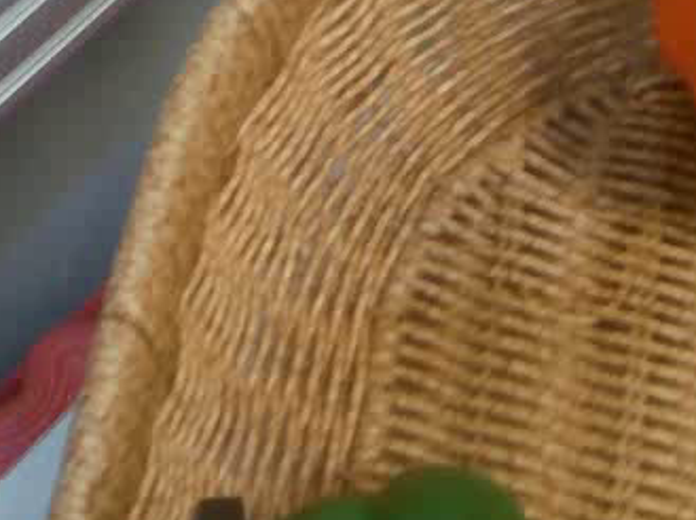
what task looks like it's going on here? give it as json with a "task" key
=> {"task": "picking up or placing items in a container"}
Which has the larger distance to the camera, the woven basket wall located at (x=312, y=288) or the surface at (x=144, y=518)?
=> the woven basket wall located at (x=312, y=288)
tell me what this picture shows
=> a blurry close-up of the inside of a woven wicker basket, with a rounded green thing at the bottom edge, a bit of orange at the top right, and something reddish outside on the left.
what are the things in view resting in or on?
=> a tan wicker basket
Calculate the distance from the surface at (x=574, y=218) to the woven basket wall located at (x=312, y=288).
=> ~6.8 cm
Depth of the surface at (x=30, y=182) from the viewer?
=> ~61.1 cm
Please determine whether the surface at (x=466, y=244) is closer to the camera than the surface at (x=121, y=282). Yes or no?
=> no
